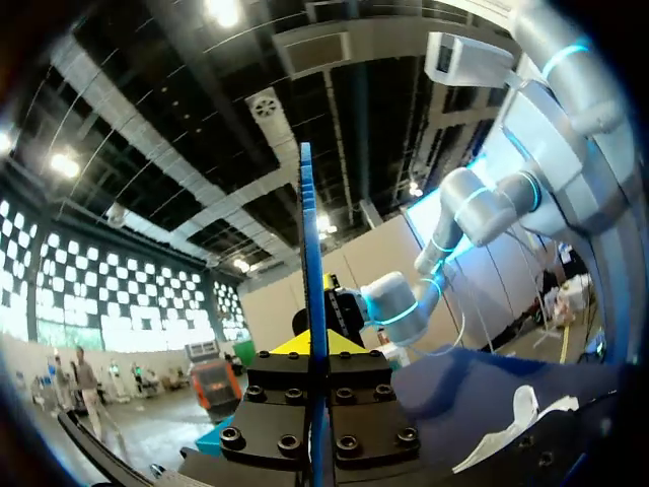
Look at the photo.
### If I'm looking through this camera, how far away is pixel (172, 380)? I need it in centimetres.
508.3 centimetres

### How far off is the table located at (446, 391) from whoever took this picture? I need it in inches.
18.7 inches

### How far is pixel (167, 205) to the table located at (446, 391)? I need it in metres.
7.912 metres

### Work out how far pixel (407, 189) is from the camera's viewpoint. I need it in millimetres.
8586 millimetres

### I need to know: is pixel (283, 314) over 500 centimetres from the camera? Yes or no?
no

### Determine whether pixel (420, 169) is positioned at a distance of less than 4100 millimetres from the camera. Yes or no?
no

